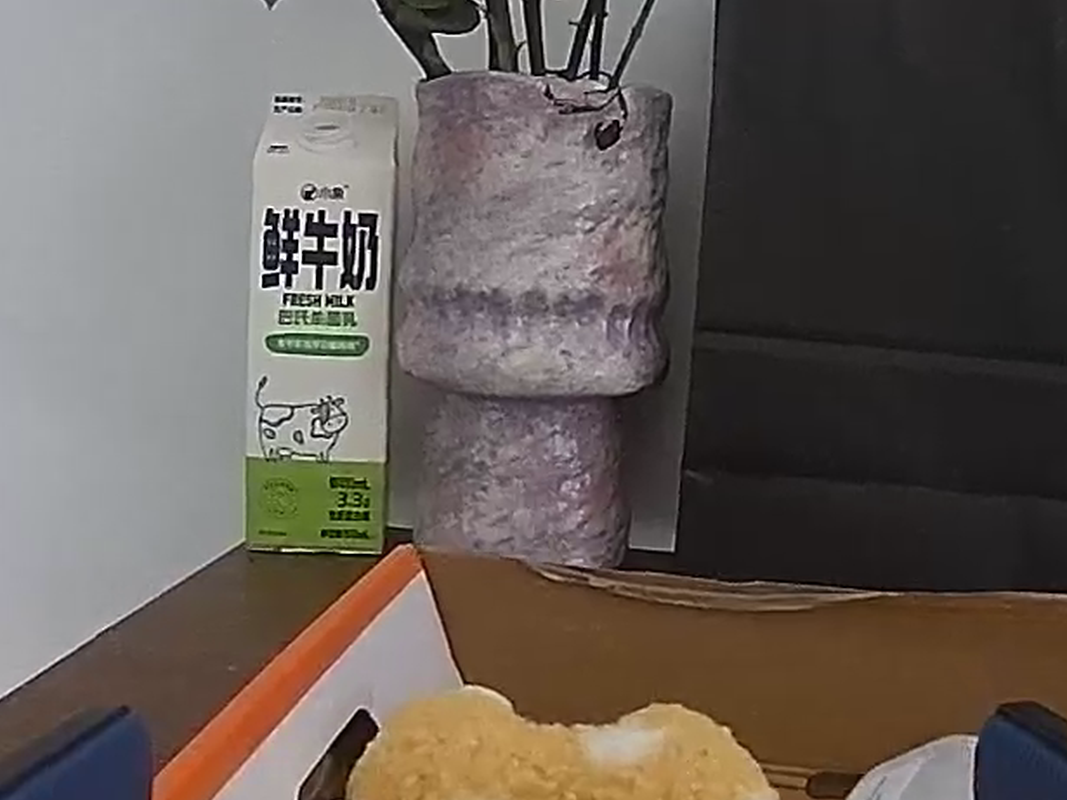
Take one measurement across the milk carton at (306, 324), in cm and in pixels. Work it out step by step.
True span ≈ 7.2 cm
Edges: (248, 322), (389, 327)
Span in pixels = √((389 - 248)² + (327 - 322)²) = 141 px
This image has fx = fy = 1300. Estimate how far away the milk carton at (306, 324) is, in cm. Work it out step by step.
Depth = focal length · true span / span in pixels = 1300 · 7.2 / 141 = 66.4 cm
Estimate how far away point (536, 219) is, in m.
0.59
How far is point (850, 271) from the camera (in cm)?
58.6
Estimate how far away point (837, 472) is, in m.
0.59
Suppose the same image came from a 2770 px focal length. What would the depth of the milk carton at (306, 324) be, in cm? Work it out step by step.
Depth = focal length · true span / span in pixels = 2770 · 7.2 / 141 = 141.4 cm
